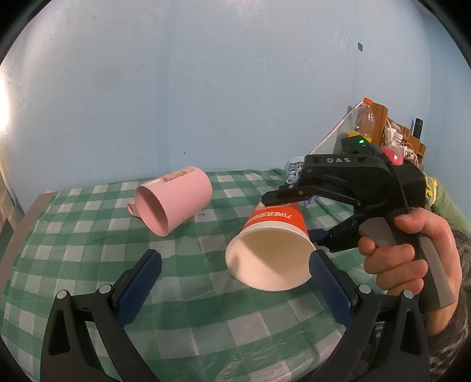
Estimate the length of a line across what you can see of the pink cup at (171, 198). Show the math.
Actual span ≈ 6.5 cm
Edges: (156, 178), (187, 219)
Span in pixels = sqrt((187 - 156)^2 + (219 - 178)^2) = 51 px
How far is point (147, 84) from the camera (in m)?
0.261
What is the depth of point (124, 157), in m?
0.320
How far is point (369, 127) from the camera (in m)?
0.412
